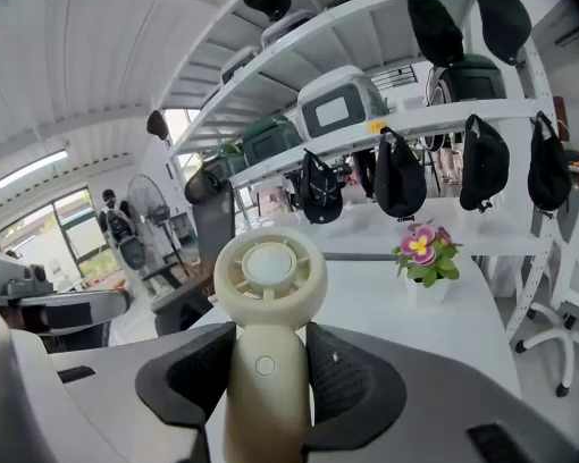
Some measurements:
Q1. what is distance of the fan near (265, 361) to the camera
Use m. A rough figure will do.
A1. 0.07 metres

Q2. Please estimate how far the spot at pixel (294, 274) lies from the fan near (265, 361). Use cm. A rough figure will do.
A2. 5 centimetres

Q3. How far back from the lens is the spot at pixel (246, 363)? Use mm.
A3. 70 millimetres

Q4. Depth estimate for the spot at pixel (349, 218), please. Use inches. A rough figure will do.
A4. 37 inches

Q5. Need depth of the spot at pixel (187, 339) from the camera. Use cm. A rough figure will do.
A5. 6 centimetres

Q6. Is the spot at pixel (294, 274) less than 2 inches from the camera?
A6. no

